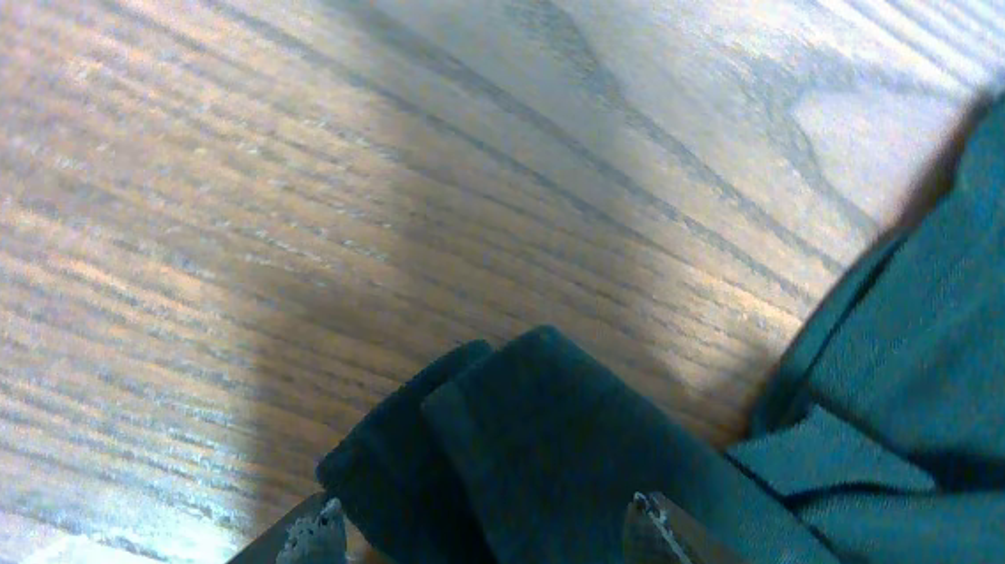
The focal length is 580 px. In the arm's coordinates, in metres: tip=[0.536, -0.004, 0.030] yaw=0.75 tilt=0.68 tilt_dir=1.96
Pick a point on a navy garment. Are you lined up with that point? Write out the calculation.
Navy garment: pixel (878, 495)
Going straight down, the gripper lands at: (448, 500)
Offset right in the picture ≈ 0.109 m
Offset up in the picture ≈ -0.002 m
Picture right, in the arm's axes = (cos(yaw), sin(yaw)) = (cos(0.75), sin(0.75)) = (0.732, 0.682)
Picture up, in the arm's axes = (-sin(yaw), cos(yaw)) = (-0.682, 0.732)
Move = offset right × picture right + offset up × picture up = 0.109 × (0.732, 0.682) + (-0.002) × (-0.682, 0.732) = (0.081, 0.073) m
Goal = tip + move = (0.536, -0.004) + (0.081, 0.073) = (0.617, 0.069) m
Distance to move = √(0.081² + 0.073²) = 0.109 m
Lined up (within 0.02 m)? 0.109 ≥ 0.02, so no
